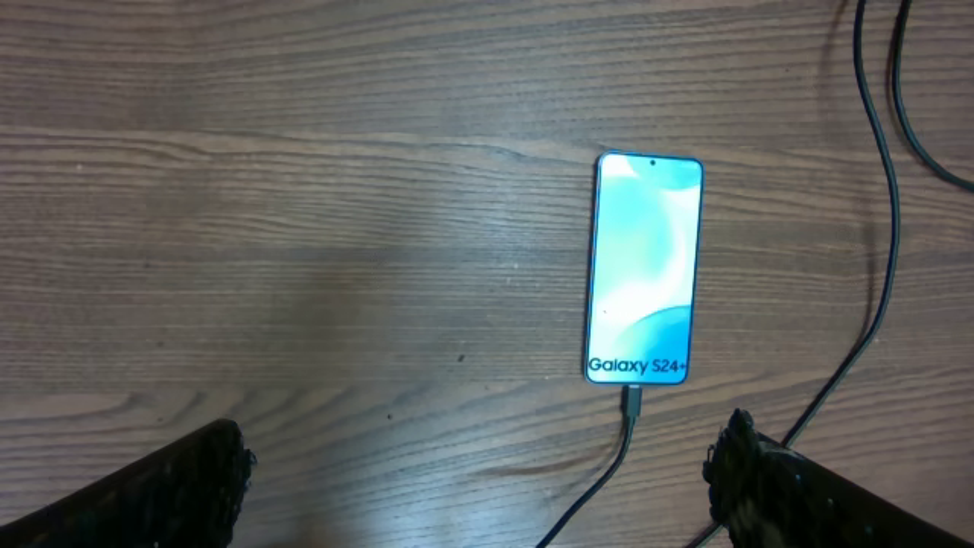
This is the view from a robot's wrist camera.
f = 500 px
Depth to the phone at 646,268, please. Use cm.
33.9
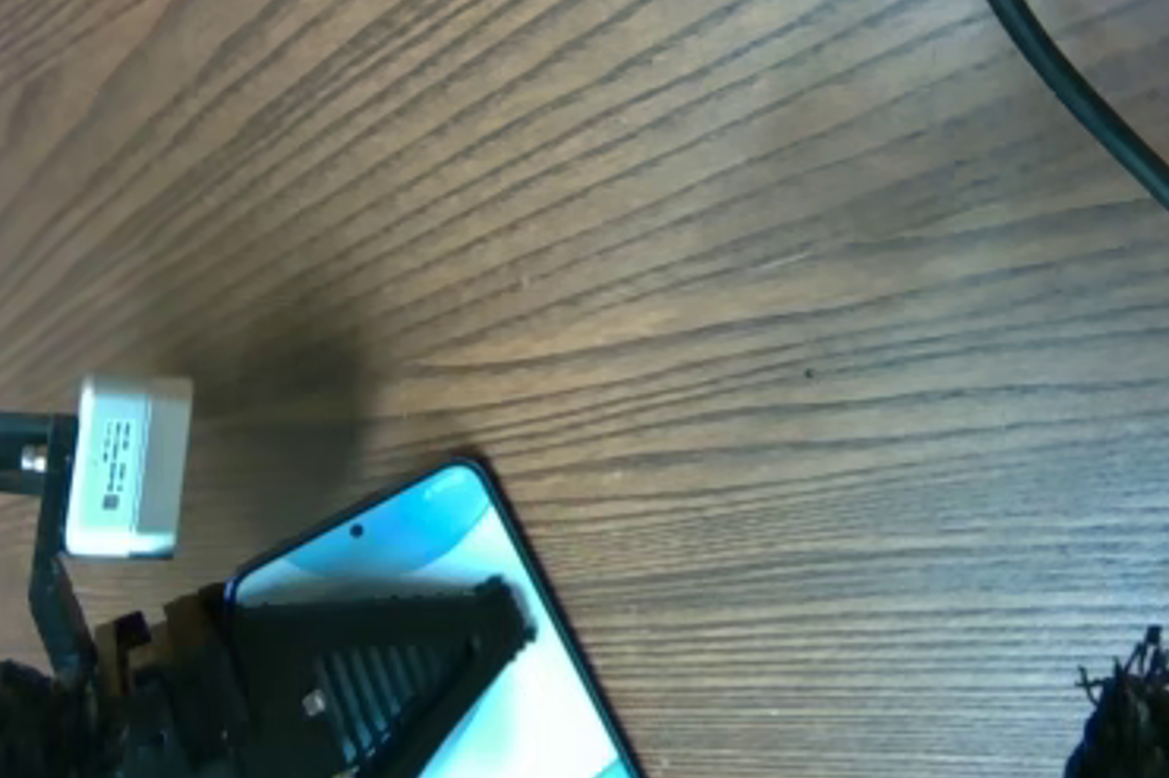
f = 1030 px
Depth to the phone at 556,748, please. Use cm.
29.3
